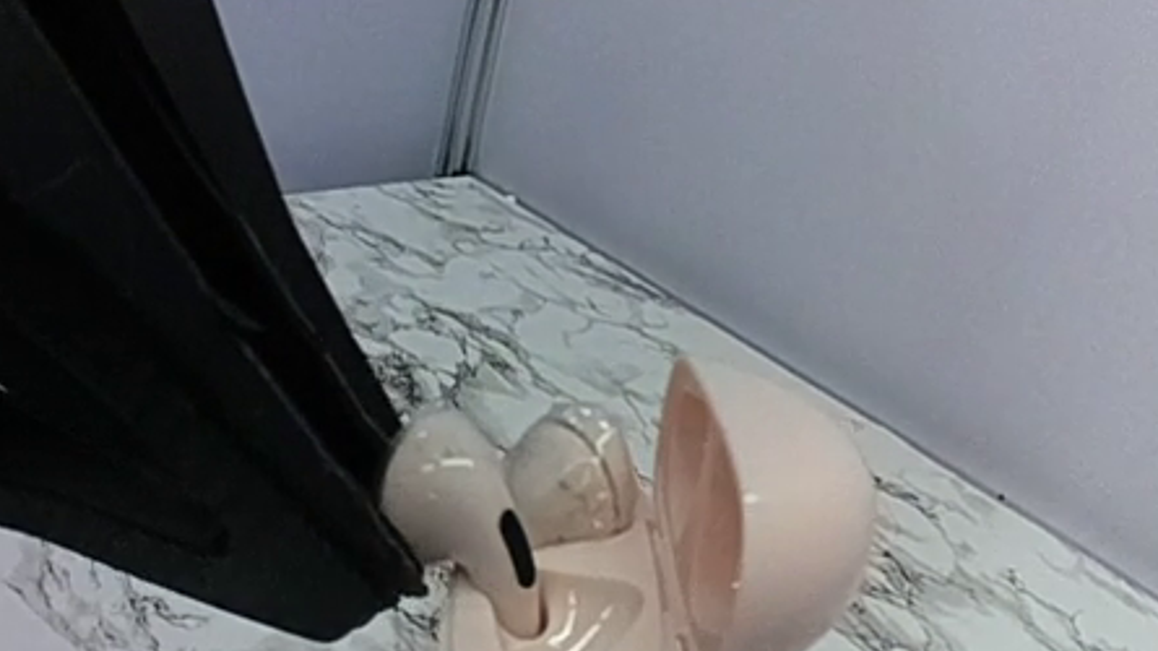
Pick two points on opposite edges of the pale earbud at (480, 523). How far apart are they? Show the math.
True size ≈ 1.8 cm
Opposite edges: (398, 441), (538, 581)
Apparent size = √((538 - 398)² + (581 - 441)²) = 198 px
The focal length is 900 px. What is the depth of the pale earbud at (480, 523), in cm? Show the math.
Distance from the camera = focal length × true size / apparent size = 900 × 1.8 / 198 = 8.2 cm
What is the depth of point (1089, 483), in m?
0.544
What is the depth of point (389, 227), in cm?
77.3
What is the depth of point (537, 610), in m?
0.077
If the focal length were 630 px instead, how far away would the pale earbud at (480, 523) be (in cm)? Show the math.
Distance from the camera = focal length × true size / apparent size = 630 × 1.8 / 198 = 5.7 cm
